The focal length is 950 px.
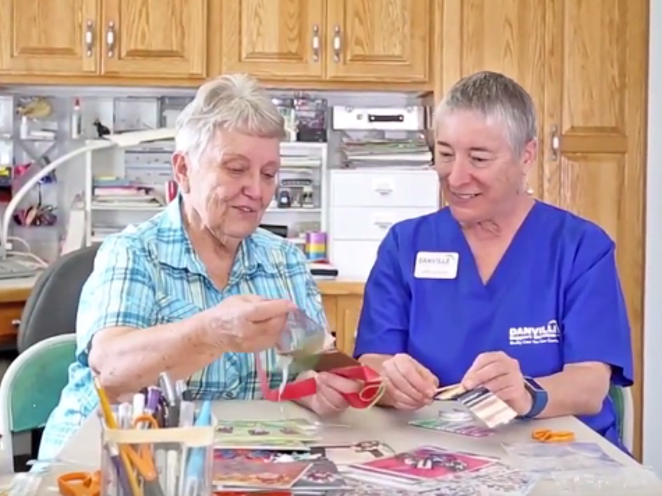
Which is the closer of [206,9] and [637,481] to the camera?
[637,481]

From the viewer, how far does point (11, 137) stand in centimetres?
348

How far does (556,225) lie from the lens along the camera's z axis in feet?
5.59

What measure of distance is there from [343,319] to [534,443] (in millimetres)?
1881

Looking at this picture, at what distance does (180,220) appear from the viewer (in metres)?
1.59

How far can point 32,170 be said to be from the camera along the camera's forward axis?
354 centimetres

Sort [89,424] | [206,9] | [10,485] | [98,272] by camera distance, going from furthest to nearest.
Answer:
[206,9]
[98,272]
[89,424]
[10,485]

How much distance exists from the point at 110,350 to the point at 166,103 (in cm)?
233

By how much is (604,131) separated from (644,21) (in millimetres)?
402

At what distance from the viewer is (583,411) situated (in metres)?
1.48

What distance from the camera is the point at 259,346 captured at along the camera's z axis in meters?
1.31

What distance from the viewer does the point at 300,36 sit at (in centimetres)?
328

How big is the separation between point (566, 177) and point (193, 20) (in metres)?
1.40

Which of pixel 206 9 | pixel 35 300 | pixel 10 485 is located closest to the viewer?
pixel 10 485

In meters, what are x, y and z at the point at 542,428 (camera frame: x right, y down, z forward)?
(0.30, 0.25, 1.33)

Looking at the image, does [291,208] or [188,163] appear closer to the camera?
[188,163]

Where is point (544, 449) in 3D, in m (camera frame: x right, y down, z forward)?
(0.27, 0.26, 1.21)

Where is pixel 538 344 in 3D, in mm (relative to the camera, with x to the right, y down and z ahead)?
(355, 166, 1625)

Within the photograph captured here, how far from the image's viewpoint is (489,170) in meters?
1.66

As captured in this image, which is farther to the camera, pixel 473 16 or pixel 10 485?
pixel 473 16

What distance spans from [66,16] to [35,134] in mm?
505

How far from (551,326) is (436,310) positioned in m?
0.20

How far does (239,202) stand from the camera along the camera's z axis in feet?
5.06
